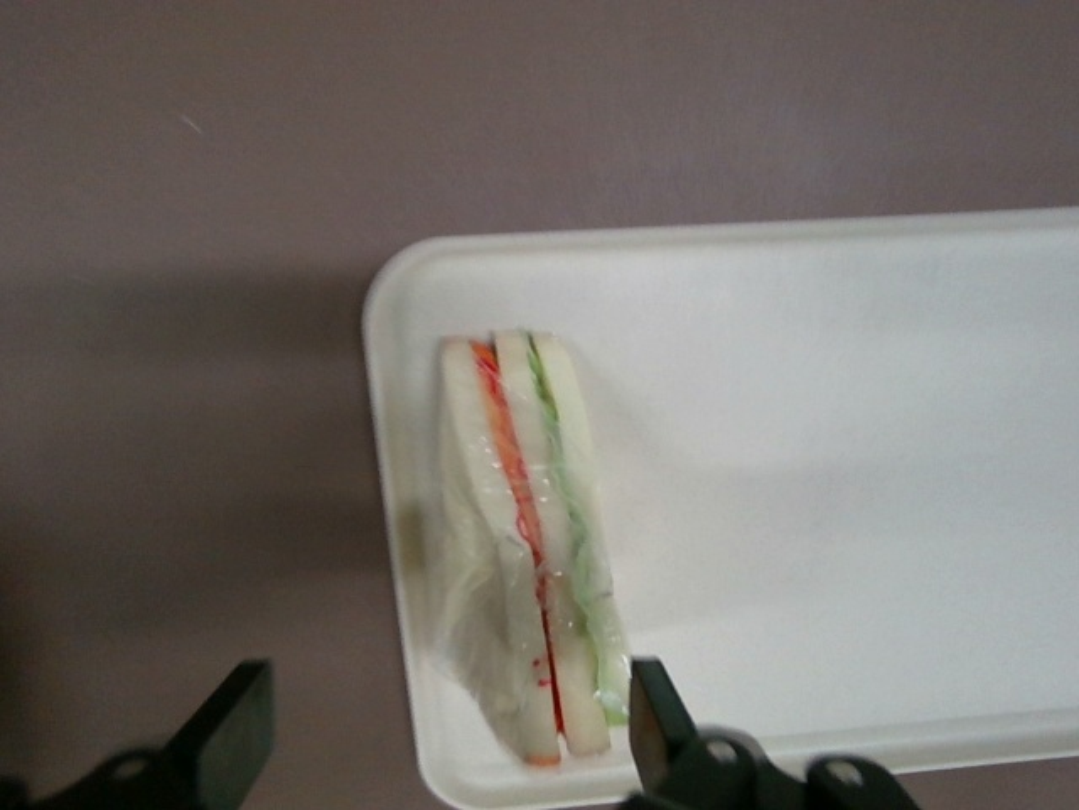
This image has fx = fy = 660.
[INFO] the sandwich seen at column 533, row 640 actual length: 15 cm
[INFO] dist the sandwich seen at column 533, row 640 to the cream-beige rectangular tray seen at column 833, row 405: 17 cm
